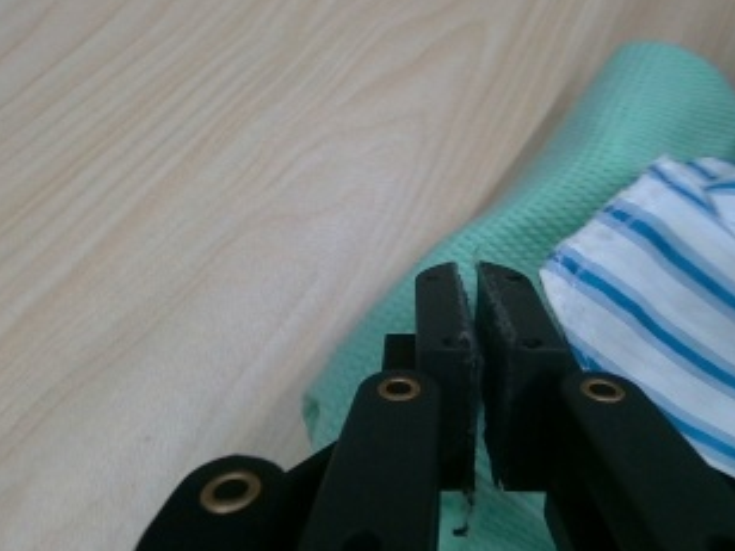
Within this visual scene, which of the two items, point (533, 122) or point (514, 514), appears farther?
point (533, 122)

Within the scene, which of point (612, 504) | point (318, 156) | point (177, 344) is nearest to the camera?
point (612, 504)

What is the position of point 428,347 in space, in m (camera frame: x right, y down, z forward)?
(0.009, 0.010, 0.075)

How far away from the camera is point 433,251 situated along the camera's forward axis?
5.13 inches

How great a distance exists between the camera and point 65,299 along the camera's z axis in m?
0.15

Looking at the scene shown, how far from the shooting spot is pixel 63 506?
129 millimetres

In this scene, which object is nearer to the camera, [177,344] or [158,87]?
[177,344]

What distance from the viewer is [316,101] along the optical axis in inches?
7.30

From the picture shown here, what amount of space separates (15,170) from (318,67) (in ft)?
0.34

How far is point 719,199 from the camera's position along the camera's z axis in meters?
0.11

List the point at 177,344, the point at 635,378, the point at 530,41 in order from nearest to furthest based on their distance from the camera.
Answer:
the point at 635,378 < the point at 177,344 < the point at 530,41

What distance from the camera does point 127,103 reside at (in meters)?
0.18

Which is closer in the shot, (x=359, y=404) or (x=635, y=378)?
(x=359, y=404)

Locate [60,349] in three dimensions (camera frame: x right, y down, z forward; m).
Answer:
(-0.081, 0.020, 0.146)

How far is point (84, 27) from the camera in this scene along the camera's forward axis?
0.20 m

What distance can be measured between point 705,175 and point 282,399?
0.12 meters

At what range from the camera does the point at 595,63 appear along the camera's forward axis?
0.646 feet

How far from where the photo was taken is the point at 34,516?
0.13 meters

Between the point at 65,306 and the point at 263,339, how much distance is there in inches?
2.18

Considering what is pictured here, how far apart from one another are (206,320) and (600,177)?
110 mm

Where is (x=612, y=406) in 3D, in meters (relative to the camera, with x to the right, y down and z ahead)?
(0.031, 0.017, 0.063)

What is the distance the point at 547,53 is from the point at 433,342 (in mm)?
169
